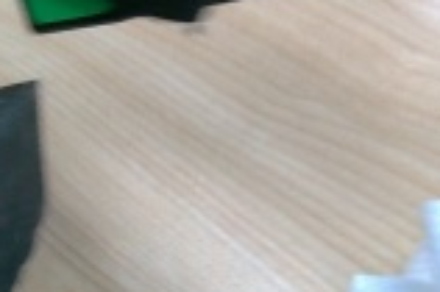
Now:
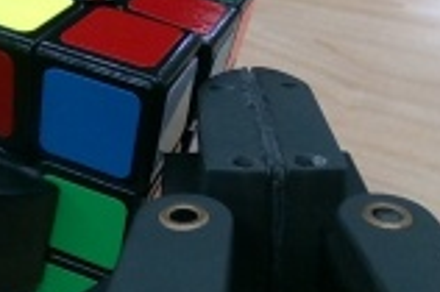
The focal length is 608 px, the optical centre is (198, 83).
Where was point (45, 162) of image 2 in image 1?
moved
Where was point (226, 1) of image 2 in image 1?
moved
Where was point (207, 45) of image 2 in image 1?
moved
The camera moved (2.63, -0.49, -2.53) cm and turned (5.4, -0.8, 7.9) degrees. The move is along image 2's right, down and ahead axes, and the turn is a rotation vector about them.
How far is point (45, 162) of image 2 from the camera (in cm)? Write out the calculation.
In image 1: it moved, so can't triangulate
Estimated depth ≈ 9.7 cm
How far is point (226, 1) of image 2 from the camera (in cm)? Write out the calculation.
In image 1: it moved, so can't triangulate
Estimated depth ≈ 12.0 cm
